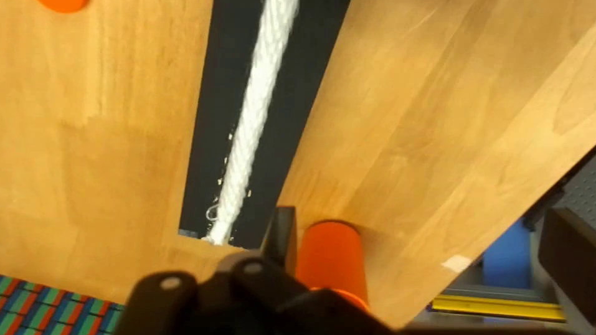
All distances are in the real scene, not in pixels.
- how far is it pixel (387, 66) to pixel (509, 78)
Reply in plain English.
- Approximately 0.087 m.
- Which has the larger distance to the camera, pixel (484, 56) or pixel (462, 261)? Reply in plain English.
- It's pixel (462, 261).
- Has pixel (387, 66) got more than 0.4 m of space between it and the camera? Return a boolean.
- false
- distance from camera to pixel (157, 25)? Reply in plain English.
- The depth is 0.323 m.
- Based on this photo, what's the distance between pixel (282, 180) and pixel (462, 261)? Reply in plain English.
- That's roughly 0.236 m.
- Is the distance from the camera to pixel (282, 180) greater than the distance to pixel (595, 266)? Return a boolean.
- true
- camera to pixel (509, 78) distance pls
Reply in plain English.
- It's 0.312 m away.
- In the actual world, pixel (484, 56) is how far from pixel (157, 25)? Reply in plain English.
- approx 0.224 m
